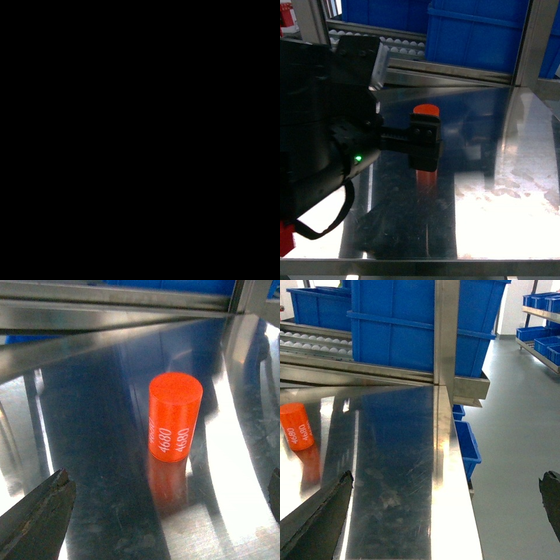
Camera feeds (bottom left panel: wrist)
(1) Give me the depth of the orange capacitor @ <175, 418>.
A: 5.0 inches
B: 3.0 inches
C: 1.8 inches
D: 8.2 inches
Solution: D
(2) Of the surface at <196, 542> and the surface at <5, 294>, which is a longer way from the camera?
A: the surface at <5, 294>
B: the surface at <196, 542>
Solution: A
(3) What's the camera depth reading for the surface at <105, 499>?
A: 4.4 inches
B: 2.2 inches
C: 8.9 inches
Solution: C
(4) Can you estimate how far the orange capacitor @ <175, 418> is from the surface at <105, 499>?
A: 4.1 inches
B: 9.1 inches
C: 6.1 inches
D: 13.7 inches
Solution: A
(5) Please tell me the depth of the surface at <77, 413> as seen from the camera.
A: 6.2 inches
B: 12.6 inches
Solution: B
